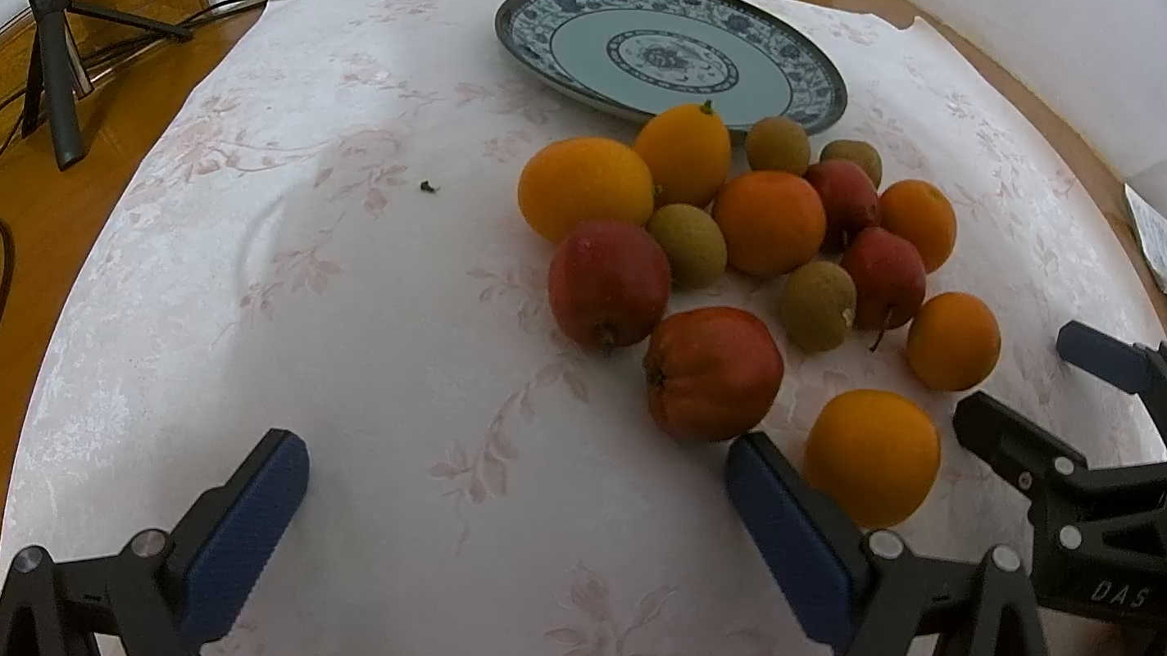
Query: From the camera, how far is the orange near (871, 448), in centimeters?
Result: The camera is 8.4 centimeters from the orange near (871, 448).
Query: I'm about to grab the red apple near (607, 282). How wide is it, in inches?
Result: I'd say 1.1 inches.
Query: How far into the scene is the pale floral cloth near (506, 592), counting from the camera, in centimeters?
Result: About 9.3 centimeters from the camera.
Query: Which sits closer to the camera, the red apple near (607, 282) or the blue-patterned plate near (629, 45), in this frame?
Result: The red apple is closer.
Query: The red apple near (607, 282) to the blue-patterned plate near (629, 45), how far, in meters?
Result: ~0.171 meters
